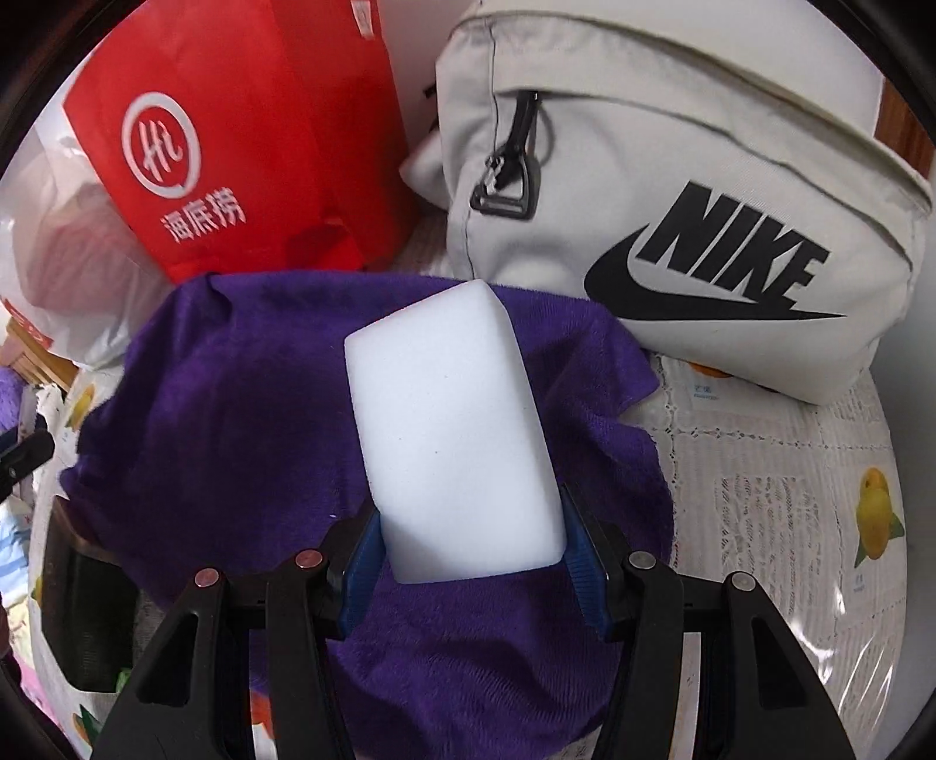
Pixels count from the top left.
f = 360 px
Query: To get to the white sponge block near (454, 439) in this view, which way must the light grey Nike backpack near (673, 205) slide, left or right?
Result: left
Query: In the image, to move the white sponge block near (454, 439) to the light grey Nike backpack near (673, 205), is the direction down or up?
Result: up
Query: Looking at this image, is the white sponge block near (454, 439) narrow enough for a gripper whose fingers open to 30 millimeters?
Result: no
